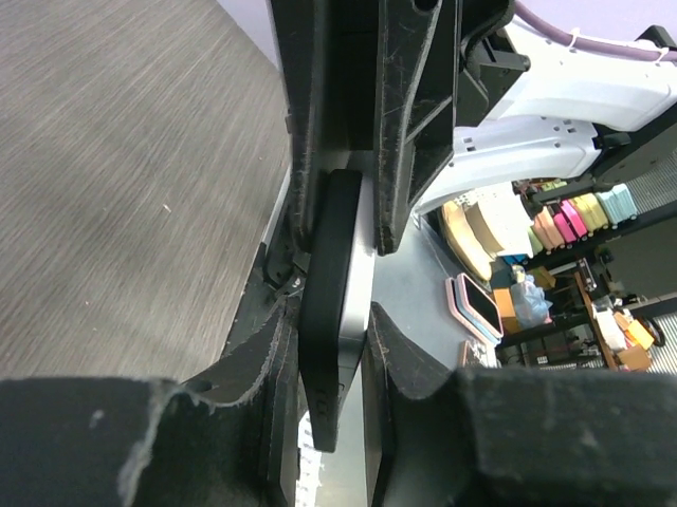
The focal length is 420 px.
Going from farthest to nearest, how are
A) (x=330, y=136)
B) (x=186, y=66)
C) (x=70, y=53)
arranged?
(x=186, y=66), (x=70, y=53), (x=330, y=136)

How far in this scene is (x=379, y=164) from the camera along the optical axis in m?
0.12

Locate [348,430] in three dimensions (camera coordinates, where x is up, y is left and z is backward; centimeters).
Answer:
(-17.9, -0.9, -42.3)

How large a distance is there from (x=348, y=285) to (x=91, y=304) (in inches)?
9.03

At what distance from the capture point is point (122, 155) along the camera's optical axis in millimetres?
340

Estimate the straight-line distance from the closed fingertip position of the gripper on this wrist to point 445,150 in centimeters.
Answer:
8.3

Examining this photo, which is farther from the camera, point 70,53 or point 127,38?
point 127,38

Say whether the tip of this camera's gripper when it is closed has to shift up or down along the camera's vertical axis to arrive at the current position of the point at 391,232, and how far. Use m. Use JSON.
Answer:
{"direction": "up", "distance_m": 0.025}

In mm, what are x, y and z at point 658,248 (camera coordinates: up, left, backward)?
(71, -3243, -4176)

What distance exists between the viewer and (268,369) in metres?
0.08

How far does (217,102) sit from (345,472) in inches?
16.28

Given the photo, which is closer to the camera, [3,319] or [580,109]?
[3,319]

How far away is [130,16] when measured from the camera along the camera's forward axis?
1.353 feet

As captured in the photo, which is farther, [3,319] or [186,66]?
[186,66]

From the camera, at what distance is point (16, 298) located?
0.24m

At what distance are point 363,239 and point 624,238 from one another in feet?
17.28

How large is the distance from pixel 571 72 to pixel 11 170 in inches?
15.58

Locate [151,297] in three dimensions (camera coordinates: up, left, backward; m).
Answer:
(-0.031, 0.141, -0.311)

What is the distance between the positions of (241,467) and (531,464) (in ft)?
0.14

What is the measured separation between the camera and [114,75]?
366 millimetres

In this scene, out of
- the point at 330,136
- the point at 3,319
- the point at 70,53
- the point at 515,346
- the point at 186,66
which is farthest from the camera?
the point at 515,346

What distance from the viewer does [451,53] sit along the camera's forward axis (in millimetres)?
155

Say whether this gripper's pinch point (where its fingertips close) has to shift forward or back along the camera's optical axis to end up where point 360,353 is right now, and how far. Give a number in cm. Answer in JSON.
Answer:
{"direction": "back", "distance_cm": 3.2}

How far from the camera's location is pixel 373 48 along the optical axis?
16.3 centimetres

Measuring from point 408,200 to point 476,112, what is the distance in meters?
0.16

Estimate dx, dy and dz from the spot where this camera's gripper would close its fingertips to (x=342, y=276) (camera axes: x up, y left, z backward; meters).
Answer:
(0.012, -0.004, 0.029)

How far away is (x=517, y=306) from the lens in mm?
3314
